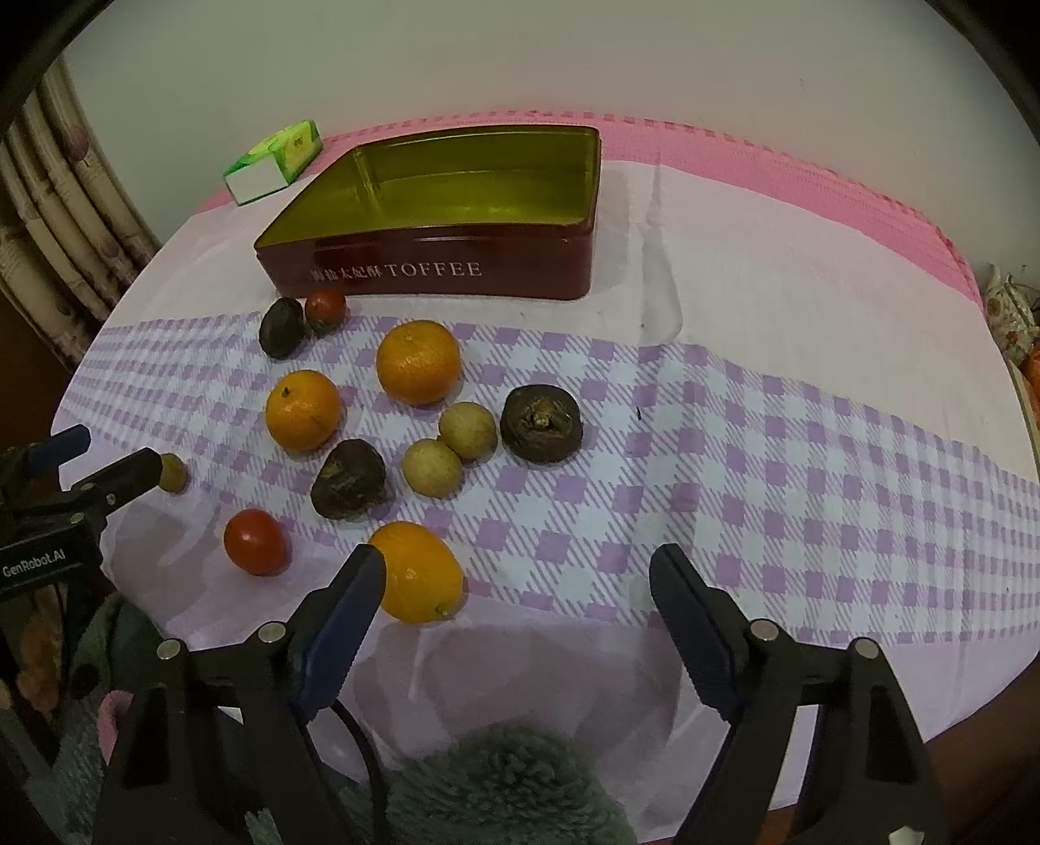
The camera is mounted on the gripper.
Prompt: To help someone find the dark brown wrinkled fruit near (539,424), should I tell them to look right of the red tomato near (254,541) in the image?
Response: yes

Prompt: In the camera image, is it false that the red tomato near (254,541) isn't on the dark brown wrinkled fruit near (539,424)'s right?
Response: no

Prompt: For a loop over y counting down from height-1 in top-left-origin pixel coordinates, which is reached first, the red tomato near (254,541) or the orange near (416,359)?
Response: the red tomato

